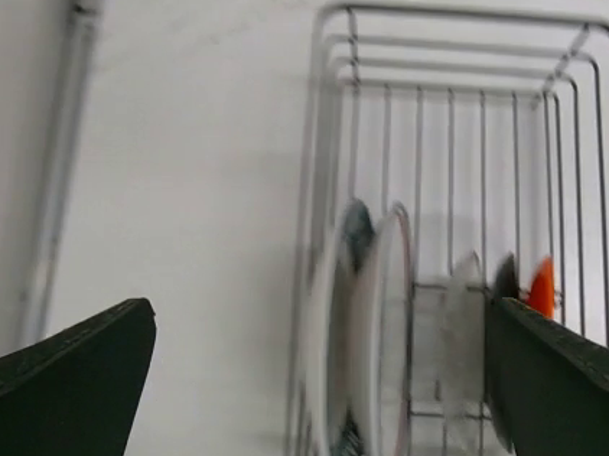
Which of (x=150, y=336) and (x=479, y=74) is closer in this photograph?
(x=150, y=336)

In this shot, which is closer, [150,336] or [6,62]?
[150,336]

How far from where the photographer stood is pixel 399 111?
21.67 inches

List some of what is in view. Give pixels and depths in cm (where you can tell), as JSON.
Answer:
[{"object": "clear plate", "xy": [455, 335]}, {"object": "blue-rimmed plate", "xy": [349, 224], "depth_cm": 37.2}]

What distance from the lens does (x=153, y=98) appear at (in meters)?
0.565

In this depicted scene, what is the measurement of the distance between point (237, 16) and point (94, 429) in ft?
1.748

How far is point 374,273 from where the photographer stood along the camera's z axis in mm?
331

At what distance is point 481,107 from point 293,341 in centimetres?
28.9

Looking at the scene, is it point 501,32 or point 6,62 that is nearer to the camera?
point 6,62

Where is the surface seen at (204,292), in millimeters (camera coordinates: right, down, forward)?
(-90, 58, 516)

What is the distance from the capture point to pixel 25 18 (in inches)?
21.59

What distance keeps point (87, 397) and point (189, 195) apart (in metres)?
0.433

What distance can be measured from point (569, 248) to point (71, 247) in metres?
0.461

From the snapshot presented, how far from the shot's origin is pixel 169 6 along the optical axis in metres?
0.591

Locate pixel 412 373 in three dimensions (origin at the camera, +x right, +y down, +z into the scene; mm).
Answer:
(95, 127, 487)

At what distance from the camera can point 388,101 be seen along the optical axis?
55.2 cm

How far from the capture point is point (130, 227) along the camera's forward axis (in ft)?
1.751

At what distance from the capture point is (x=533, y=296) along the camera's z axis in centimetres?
39.8
